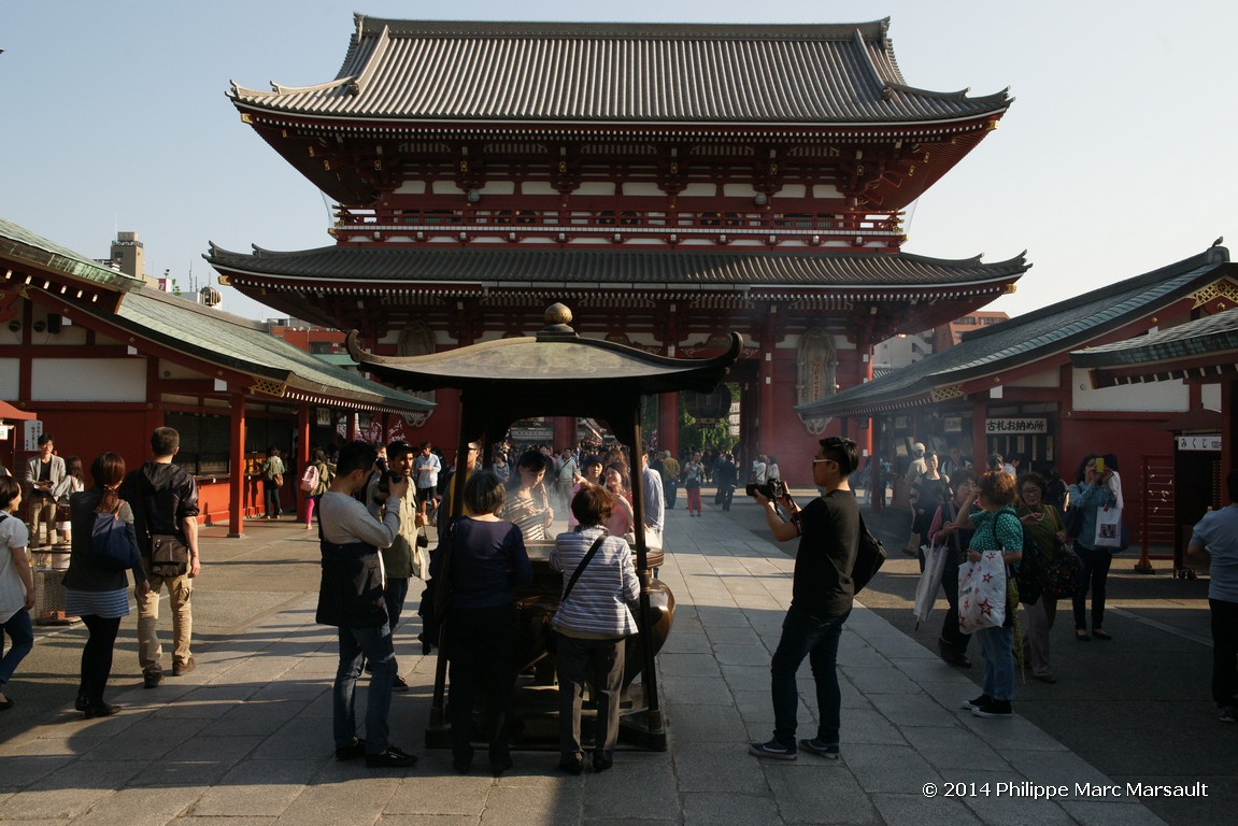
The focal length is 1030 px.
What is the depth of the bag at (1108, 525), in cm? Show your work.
Opposite edges: (1110, 507), (1107, 548)
Real size ≈ 35.5 cm
Size in the image = √((1110 - 1107)² + (548 - 507)²) = 41 px
Distance from the camera = focal length × real size / size in the image = 1030 × 35.5 / 41 = 891.8 cm
